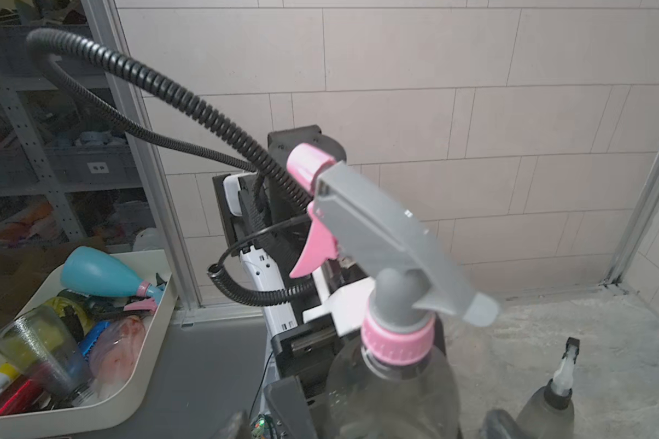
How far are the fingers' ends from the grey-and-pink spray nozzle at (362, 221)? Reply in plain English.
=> About 62 mm.
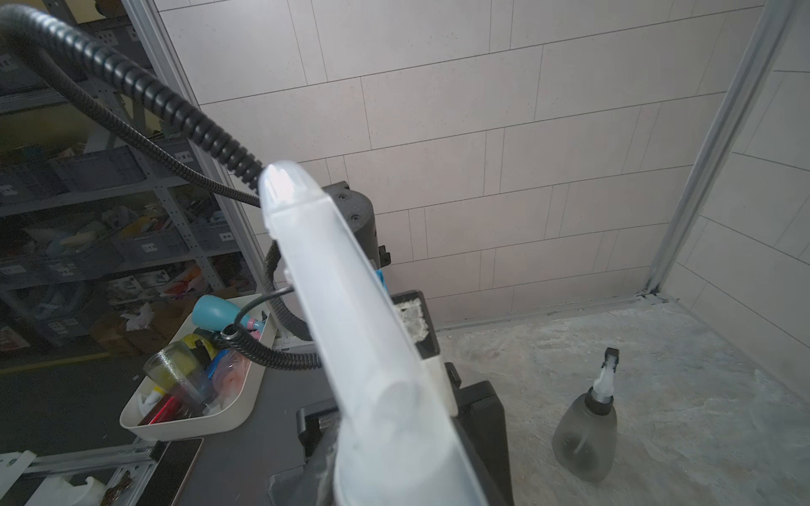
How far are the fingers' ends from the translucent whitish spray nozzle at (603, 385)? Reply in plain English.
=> About 440 mm.
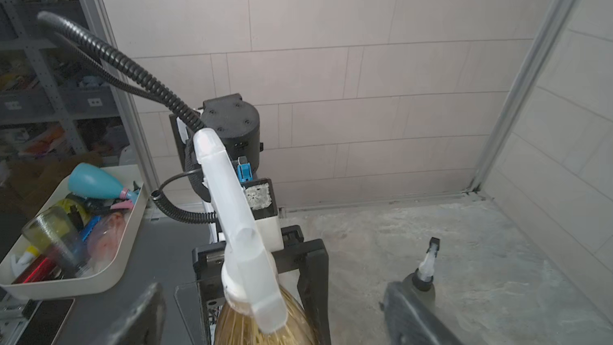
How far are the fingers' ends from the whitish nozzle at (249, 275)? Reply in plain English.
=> About 27 mm.
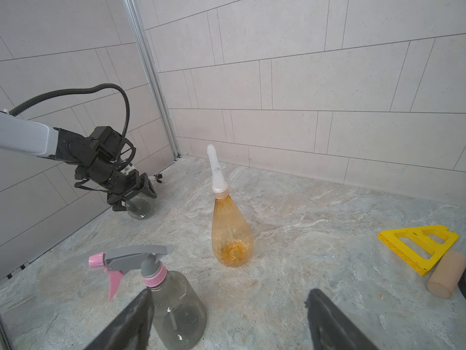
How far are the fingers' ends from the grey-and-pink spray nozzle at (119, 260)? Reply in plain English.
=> About 197 mm.
